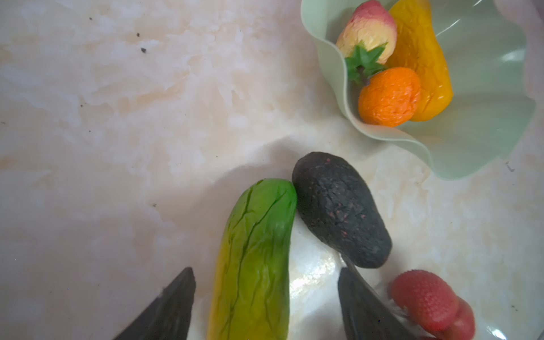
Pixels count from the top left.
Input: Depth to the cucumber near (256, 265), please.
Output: From where the picture was taken, the cucumber near (256, 265) is about 10.7 cm away.
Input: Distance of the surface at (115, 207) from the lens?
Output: The depth of the surface at (115, 207) is 13.2 cm.
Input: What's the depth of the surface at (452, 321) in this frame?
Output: The photo places the surface at (452, 321) at a depth of 13.5 cm.
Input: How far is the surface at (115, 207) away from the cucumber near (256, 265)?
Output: Between the surface at (115, 207) and the cucumber near (256, 265), the distance is 10.5 cm.
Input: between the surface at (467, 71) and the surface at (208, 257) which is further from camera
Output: Of the surface at (467, 71) and the surface at (208, 257), the one sitting further away is the surface at (467, 71).
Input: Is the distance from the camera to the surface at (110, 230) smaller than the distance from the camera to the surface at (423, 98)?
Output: yes
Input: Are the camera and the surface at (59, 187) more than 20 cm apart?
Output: no
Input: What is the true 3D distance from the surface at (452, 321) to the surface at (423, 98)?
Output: A string stretched from the surface at (452, 321) to the surface at (423, 98) would measure 16.8 cm.
